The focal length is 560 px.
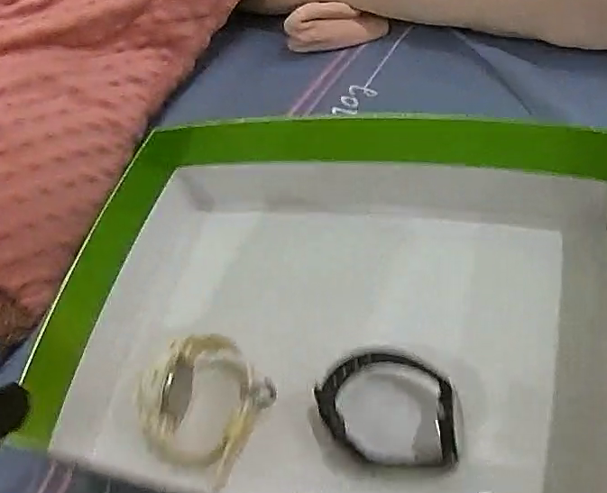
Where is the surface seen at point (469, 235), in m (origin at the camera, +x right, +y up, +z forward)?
(0.094, 0.008, 0.309)

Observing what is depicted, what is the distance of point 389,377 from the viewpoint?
269 mm

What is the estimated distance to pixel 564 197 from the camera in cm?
28.0

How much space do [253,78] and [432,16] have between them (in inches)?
6.36

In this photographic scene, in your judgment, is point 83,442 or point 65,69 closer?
point 83,442

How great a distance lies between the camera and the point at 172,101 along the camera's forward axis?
48.6cm

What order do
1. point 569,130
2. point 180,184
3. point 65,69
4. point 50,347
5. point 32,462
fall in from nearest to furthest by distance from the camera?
point 569,130
point 50,347
point 32,462
point 180,184
point 65,69

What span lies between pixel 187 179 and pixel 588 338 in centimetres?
26.6

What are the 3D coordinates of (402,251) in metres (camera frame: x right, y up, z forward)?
(0.056, -0.003, 0.315)

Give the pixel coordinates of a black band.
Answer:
(390,408)

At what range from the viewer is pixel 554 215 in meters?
0.29

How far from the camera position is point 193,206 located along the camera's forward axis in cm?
38.5

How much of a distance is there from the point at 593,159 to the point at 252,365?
21.1 centimetres

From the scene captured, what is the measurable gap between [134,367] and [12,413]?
0.15m

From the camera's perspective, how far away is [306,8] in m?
0.46

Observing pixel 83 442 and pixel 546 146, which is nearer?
pixel 546 146

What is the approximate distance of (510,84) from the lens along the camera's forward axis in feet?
1.26

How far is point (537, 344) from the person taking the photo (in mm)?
256
